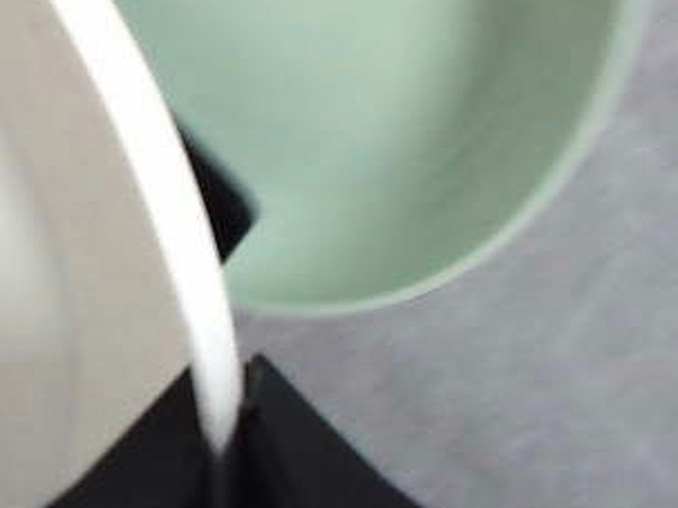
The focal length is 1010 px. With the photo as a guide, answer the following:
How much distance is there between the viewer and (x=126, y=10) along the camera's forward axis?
0.918 ft

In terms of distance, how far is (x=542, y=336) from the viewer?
1.252 feet

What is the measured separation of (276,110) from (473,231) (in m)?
0.068

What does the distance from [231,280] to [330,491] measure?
20.1 centimetres

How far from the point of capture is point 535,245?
397 mm

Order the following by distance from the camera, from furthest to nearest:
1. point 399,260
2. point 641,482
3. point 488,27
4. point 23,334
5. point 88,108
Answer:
point 641,482 > point 399,260 > point 488,27 > point 23,334 > point 88,108

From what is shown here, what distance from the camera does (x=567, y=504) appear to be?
0.358 metres

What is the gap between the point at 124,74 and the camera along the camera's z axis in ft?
0.343

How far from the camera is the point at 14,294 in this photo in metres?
0.145

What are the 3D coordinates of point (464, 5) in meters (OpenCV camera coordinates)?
(0.029, -0.058, 0.238)

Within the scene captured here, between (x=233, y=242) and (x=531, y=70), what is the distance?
0.343 ft

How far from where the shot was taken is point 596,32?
21.3cm

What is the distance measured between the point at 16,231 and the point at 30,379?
24mm

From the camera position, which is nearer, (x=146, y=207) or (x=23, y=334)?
(x=146, y=207)

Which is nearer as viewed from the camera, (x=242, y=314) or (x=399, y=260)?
(x=399, y=260)

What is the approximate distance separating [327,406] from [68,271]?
8.19 inches

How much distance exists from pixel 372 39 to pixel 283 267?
2.78 inches

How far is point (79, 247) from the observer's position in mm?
137

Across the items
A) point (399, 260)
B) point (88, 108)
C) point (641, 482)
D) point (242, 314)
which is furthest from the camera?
point (641, 482)

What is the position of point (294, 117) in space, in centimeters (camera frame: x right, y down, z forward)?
(-1.2, -3.7, 27.6)

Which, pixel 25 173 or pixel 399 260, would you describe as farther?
pixel 399 260

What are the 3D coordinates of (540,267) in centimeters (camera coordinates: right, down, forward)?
(7.5, 0.5, 39.4)

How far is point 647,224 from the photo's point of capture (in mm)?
422
